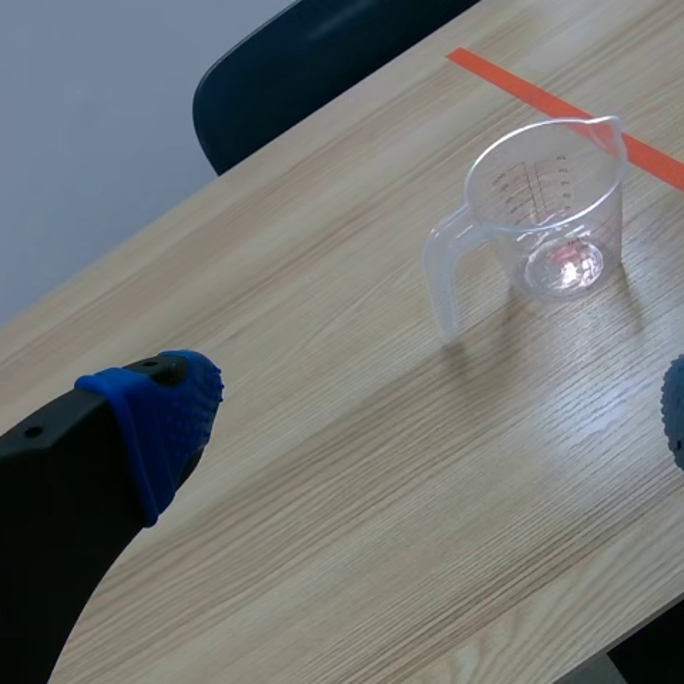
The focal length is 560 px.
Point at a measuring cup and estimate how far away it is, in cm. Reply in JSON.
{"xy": [543, 188], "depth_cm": 37.1}
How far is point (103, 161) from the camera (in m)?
0.829
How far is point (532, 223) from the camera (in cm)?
39.0
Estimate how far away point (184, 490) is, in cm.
40.1
